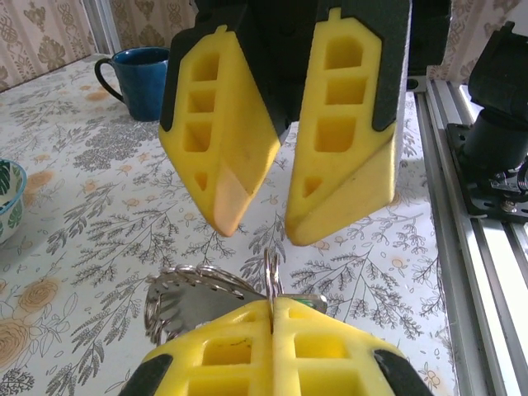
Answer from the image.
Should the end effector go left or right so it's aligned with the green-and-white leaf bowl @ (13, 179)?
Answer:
My answer: left.
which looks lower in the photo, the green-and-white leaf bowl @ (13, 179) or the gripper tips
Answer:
In the photo, the gripper tips appear lower than the green-and-white leaf bowl @ (13, 179).
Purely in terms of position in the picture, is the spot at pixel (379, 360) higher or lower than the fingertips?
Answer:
The spot at pixel (379, 360) is lower in the picture.
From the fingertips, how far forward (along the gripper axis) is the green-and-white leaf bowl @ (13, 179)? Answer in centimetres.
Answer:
Estimated 20.6 cm.
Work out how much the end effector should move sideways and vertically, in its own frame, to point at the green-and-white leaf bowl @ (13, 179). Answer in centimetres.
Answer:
Move 24.0 cm left and 4.2 cm down.
